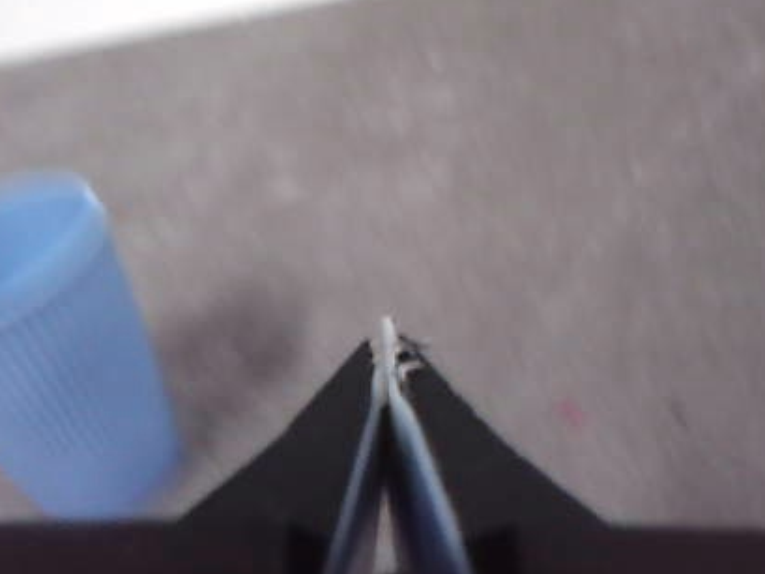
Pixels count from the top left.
The cup @ x=28, y=354: how far in front of the fingers, along the direction the hand points (cm)? No need to be exact. Write numbers in words. eleven centimetres
side-to-side offset of the cup @ x=28, y=354 from fingertips
Answer in cm. No need to be exact. Write numbers in words. eleven centimetres left
